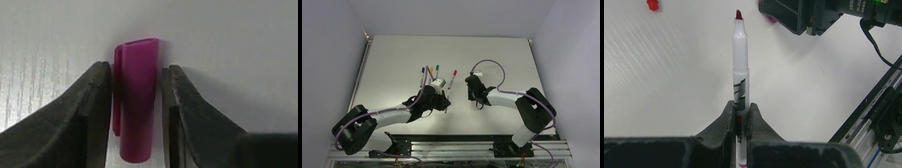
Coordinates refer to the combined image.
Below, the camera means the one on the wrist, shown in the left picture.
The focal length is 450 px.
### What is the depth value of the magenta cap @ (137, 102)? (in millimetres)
147

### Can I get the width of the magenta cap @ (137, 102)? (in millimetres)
14

